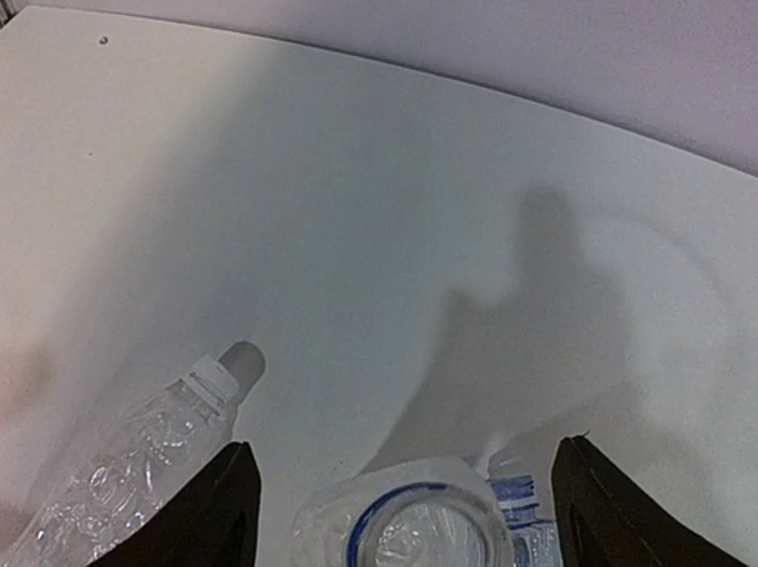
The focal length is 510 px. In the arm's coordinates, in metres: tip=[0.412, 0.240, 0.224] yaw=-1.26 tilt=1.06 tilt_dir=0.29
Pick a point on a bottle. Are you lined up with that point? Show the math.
Bottle: pixel (166, 437)
Spot straight below the gripper: (393, 507)
Gap right in the image ≈ -0.146 m
Gap up in the image ≈ 0.034 m
Image right, in the arm's axes = (cos(yaw), sin(yaw)) = (cos(-1.26), sin(-1.26)) = (0.306, -0.952)
Image up, in the arm's axes = (-sin(yaw), cos(yaw)) = (0.952, 0.306)
Move = gap right * image right + gap up * image up = -0.146 * (0.306, -0.952) + 0.034 * (0.952, 0.306) = (-0.012, 0.149) m
Goal = tip + move = (0.412, 0.240) + (-0.012, 0.149) = (0.400, 0.389) m
Length of the move = sqrt((-0.012)^2 + 0.149^2) = 0.149 m
Lined up (within 0.02 m)? 0.149 >= 0.02, so no
